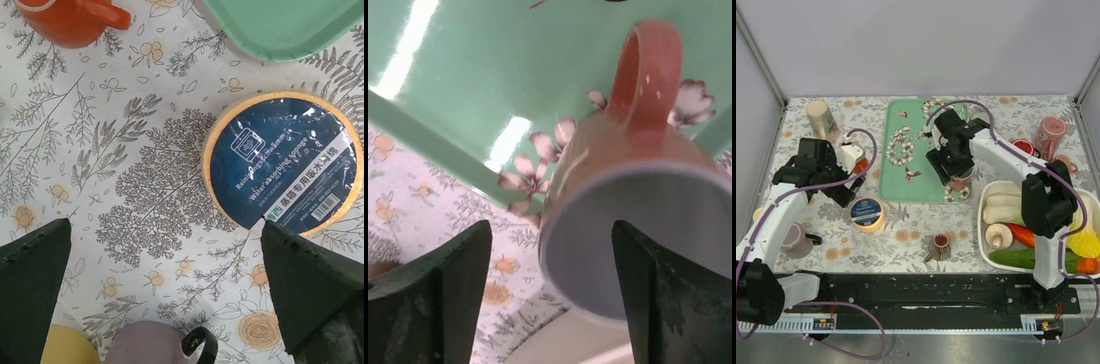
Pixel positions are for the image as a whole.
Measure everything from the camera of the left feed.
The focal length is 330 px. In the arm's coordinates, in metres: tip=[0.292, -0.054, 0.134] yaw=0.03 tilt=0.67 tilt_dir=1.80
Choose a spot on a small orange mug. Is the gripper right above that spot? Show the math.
Small orange mug: pixel (66, 19)
Where the gripper would land: (189, 176)
Offset right in the picture ≈ -0.079 m
Offset up in the picture ≈ 0.112 m
Picture right, in the arm's axes = (cos(yaw), sin(yaw)) = (cos(0.03), sin(0.03)) = (1.000, 0.030)
Picture up, in the arm's axes = (-sin(yaw), cos(yaw)) = (-0.030, 1.000)
Move = offset right × picture right + offset up × picture up = -0.079 × (1.000, 0.030) + 0.112 × (-0.030, 1.000) = (-0.082, 0.110) m
New position = tip + move = (0.292, -0.054) + (-0.082, 0.110) = (0.210, 0.056) m
Distance to move = √((-0.082)² + 0.110²) = 0.137 m
Lined up (within 0.02 m)? 0.137 ≥ 0.02, so no
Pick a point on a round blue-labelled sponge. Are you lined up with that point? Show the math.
Round blue-labelled sponge: pixel (283, 161)
Where the gripper would land: (189, 176)
Offset right in the picture ≈ 0.067 m
Offset up in the picture ≈ 0.020 m
Picture right, in the arm's axes = (cos(yaw), sin(yaw)) = (cos(0.03), sin(0.03)) = (1.000, 0.030)
Picture up, in the arm's axes = (-sin(yaw), cos(yaw)) = (-0.030, 1.000)
Move = offset right × picture right + offset up × picture up = 0.067 × (1.000, 0.030) + 0.020 × (-0.030, 1.000) = (0.066, 0.022) m
New position = tip + move = (0.292, -0.054) + (0.066, 0.022) = (0.358, -0.032) m
Distance to move = √(0.066² + 0.022²) = 0.070 m
Lined up (within 0.02 m)? 0.070 ≥ 0.02, so no
